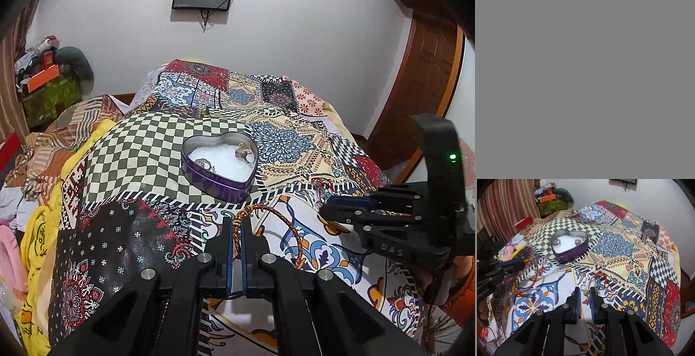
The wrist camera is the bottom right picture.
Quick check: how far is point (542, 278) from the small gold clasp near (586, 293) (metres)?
Close to 0.087 metres.
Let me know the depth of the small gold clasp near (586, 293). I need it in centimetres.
12.5 centimetres, roughly.
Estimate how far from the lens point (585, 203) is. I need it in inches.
It's roughly 47.1 inches from the lens.
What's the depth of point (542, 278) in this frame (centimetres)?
Looks like 14.7 centimetres.
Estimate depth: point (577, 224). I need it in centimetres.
It's roughly 28.2 centimetres from the lens.
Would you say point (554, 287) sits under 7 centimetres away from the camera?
No
